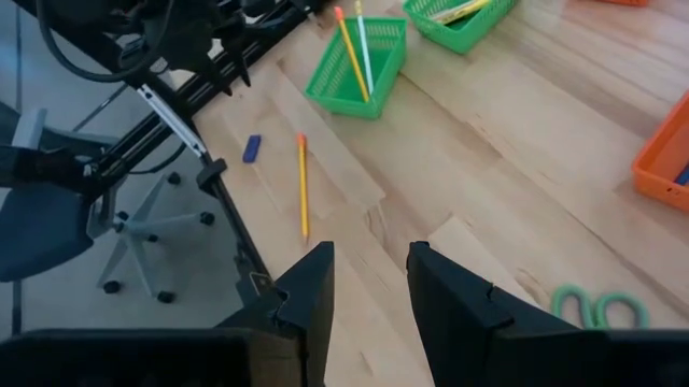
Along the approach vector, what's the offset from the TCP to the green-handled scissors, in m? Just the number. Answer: 0.176
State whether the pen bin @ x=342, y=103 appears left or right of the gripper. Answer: left
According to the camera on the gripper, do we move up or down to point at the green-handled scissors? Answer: down
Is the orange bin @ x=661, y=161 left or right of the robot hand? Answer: right
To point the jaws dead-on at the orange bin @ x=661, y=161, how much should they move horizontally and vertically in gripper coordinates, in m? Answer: right 0.320, down 0.037
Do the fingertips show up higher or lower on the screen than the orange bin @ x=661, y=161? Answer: lower
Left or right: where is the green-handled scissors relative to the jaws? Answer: right
